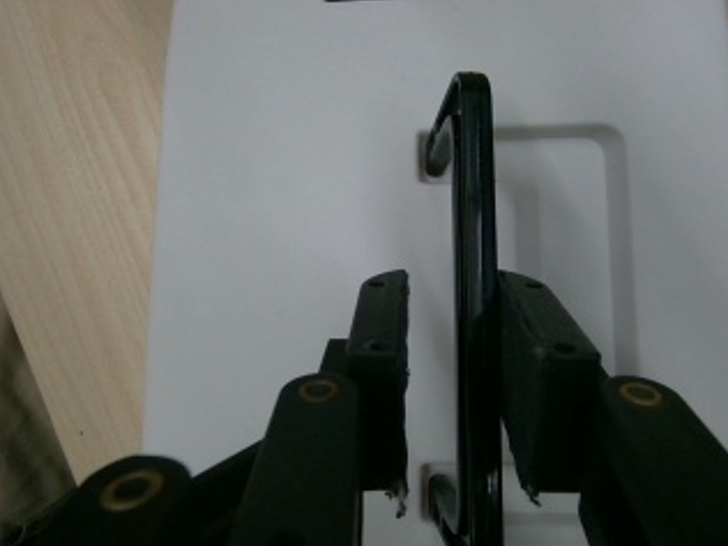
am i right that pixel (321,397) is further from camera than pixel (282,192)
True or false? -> False
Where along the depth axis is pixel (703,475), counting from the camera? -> Around 0.052 m
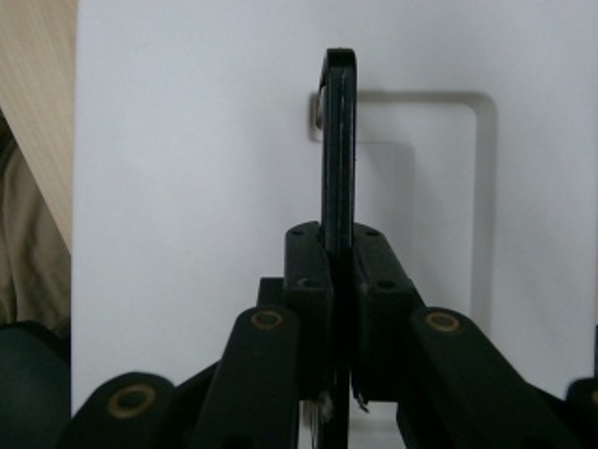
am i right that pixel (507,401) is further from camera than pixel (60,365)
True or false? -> False
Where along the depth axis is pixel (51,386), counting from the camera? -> Around 0.262 m
